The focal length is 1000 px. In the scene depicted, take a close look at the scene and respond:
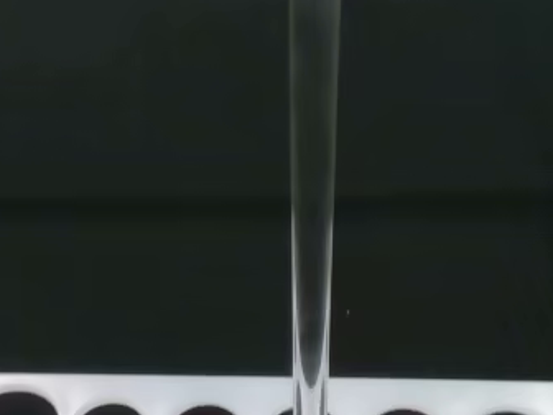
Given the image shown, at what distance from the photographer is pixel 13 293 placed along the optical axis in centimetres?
46.0

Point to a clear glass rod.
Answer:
[311, 163]

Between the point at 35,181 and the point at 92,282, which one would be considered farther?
the point at 35,181

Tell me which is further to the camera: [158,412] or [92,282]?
[92,282]

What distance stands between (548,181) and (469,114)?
0.223 ft

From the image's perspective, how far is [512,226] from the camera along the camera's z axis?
1.606 ft

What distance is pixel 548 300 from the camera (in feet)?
1.477

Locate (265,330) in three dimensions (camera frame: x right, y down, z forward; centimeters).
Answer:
(-0.5, 5.4, 43.9)

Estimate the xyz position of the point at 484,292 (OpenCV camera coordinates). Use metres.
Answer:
(0.091, 0.038, 0.456)

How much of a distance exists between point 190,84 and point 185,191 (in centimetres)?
10.3

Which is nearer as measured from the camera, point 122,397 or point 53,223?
point 122,397

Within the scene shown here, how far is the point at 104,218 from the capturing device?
0.502 metres

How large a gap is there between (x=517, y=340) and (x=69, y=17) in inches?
14.99

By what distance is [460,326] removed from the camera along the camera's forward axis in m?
0.439

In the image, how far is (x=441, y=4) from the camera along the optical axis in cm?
66.1

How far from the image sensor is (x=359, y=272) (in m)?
0.466

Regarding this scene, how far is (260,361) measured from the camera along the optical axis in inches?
16.72

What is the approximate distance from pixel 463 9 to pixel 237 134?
18.9cm
